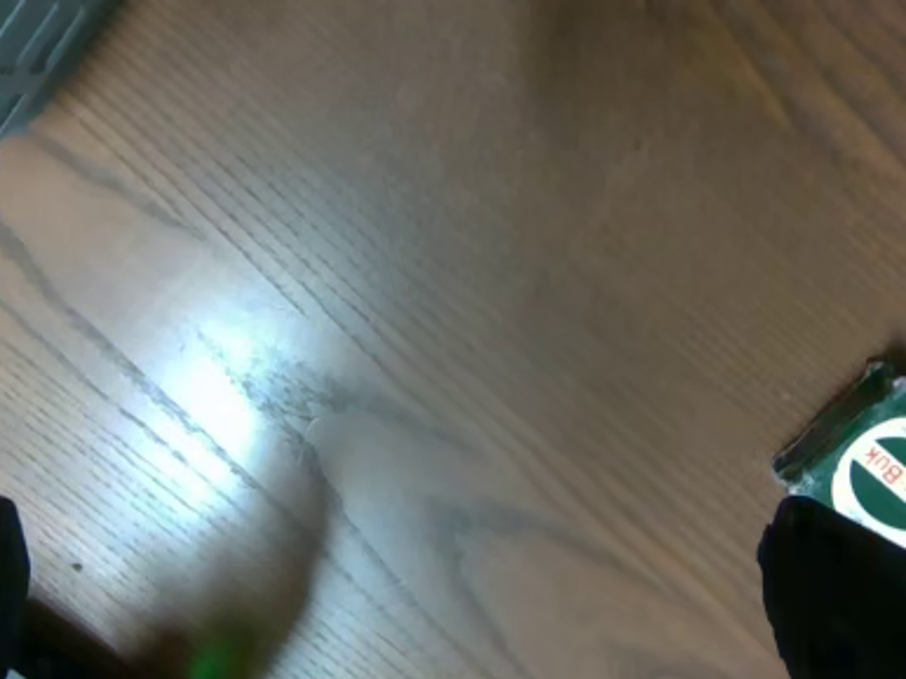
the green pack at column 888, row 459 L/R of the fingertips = right
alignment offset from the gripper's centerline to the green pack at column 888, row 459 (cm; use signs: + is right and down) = (19, 12)
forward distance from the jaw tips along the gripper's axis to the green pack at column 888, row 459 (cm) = 16
